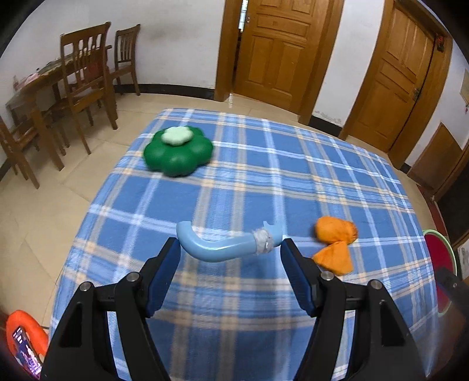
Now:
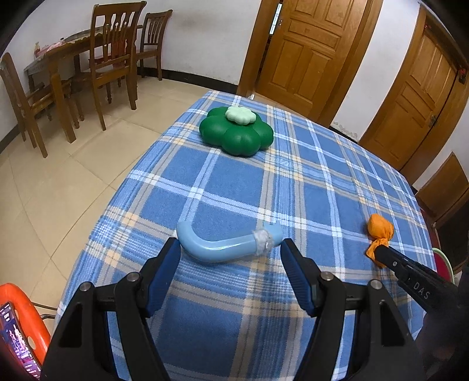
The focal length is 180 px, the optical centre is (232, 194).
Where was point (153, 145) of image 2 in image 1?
[107, 178]
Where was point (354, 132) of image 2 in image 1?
[338, 118]
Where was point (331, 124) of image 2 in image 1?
[313, 113]
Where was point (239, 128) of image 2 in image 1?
[175, 150]
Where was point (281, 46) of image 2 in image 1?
[252, 43]
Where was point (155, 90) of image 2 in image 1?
[135, 105]
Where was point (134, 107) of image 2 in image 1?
[115, 127]
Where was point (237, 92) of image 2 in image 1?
[215, 95]
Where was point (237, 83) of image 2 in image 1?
[213, 86]
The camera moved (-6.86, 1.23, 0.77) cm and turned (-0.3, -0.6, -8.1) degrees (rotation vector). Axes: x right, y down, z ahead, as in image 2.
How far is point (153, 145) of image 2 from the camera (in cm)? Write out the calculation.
Same point in image 1: (107, 178)
Lens distortion: too large to triangulate
Depth by eye ≈ 19.6 cm
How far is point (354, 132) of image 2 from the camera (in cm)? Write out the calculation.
Same point in image 1: (338, 118)
Lens distortion: too large to triangulate
Depth by eye ≈ 140.4 cm
